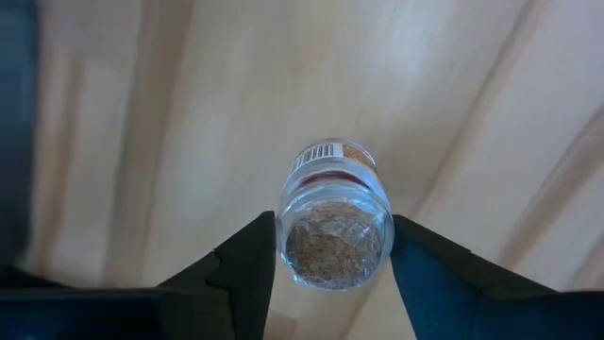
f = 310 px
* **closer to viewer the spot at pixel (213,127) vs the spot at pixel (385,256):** The spot at pixel (385,256).
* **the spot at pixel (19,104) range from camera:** 6.2 inches.
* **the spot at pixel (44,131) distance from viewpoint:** 6.5 inches.
